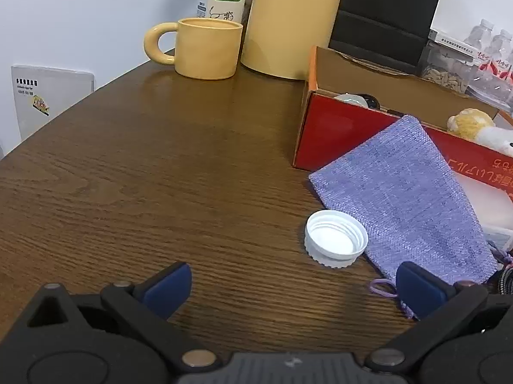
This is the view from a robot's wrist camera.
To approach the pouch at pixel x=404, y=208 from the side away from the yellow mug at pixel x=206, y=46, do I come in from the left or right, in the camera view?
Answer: right
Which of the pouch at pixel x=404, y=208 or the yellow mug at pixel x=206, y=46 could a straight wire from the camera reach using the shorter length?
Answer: the pouch
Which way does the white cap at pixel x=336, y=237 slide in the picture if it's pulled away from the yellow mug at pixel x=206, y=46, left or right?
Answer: right
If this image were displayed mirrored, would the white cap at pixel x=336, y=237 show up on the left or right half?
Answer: left
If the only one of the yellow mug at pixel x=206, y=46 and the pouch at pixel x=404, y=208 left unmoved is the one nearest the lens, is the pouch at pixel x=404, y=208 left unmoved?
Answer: yes
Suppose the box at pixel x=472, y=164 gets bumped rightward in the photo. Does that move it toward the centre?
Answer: no
